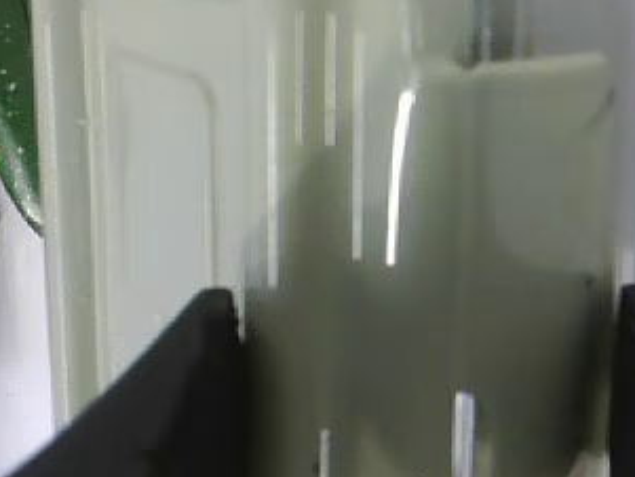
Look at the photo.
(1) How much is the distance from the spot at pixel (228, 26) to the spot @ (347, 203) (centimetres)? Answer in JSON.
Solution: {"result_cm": 2.5}
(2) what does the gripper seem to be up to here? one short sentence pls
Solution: it seems to be reaching for or handling a pale, shiny plastic-looking object.
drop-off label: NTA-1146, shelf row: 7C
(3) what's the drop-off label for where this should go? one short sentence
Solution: the drop-off label is NTA-1146.
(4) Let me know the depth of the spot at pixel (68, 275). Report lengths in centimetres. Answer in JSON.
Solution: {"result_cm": 16.5}
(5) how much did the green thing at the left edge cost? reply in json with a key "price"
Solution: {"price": "can't tell from the photo"}
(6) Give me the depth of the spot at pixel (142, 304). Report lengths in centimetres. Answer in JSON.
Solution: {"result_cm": 14.6}
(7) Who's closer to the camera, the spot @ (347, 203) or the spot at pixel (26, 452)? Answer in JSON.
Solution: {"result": "spot @ (347, 203)"}
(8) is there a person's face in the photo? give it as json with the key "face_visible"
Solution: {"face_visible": false}
